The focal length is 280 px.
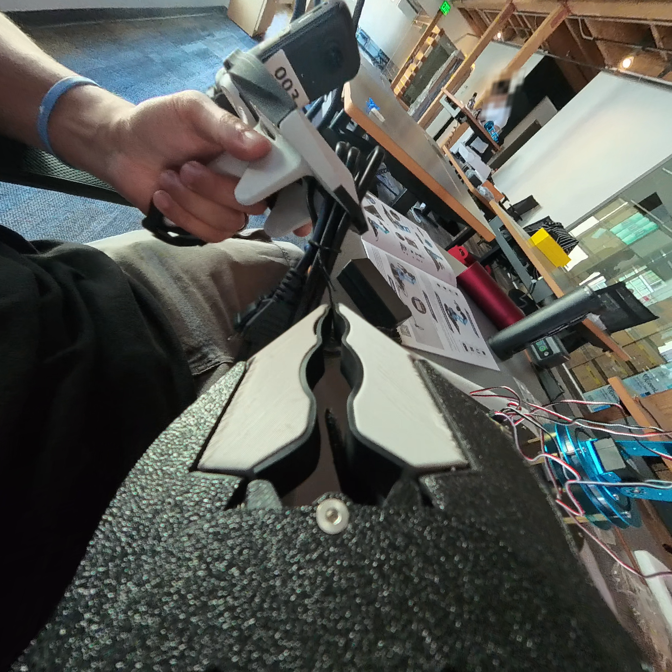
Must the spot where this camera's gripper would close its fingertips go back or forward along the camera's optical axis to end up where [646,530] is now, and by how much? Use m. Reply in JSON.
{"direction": "forward", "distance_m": 0.381}

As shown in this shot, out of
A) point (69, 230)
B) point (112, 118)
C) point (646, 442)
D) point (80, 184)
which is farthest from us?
point (69, 230)

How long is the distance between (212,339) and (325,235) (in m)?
0.22

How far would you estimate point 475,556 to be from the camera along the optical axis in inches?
1.83

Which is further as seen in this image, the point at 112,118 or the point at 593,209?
the point at 593,209

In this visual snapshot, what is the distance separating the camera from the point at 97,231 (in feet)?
3.21

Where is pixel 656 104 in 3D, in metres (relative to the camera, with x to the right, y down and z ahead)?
(4.761, -3.436, 4.184)

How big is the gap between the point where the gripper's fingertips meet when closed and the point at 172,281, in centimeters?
26.7

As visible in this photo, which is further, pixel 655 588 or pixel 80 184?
pixel 655 588

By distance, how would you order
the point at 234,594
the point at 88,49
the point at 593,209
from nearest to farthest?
the point at 234,594 → the point at 88,49 → the point at 593,209

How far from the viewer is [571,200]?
186.72 inches

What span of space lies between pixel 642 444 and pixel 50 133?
652mm

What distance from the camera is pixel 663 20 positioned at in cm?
319.2

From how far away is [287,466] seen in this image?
6.8 centimetres

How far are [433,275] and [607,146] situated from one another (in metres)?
6.50

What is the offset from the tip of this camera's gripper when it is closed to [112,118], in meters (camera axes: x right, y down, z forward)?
(-0.164, -0.145, 0.056)

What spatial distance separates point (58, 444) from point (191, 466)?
15.7 cm

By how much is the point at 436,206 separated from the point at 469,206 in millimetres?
199

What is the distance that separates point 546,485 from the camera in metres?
0.35

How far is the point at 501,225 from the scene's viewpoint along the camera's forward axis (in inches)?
82.23

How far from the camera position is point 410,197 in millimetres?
1102

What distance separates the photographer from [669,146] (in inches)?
151.93

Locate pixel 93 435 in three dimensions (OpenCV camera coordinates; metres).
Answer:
(-0.149, 0.061, 0.174)

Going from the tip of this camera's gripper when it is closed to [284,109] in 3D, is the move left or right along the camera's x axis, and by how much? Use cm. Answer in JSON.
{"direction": "left", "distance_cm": 2.7}

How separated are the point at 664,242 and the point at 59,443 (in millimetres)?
5607

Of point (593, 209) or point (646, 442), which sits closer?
point (646, 442)

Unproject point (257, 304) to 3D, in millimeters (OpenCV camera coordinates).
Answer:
(-44, -18, 159)
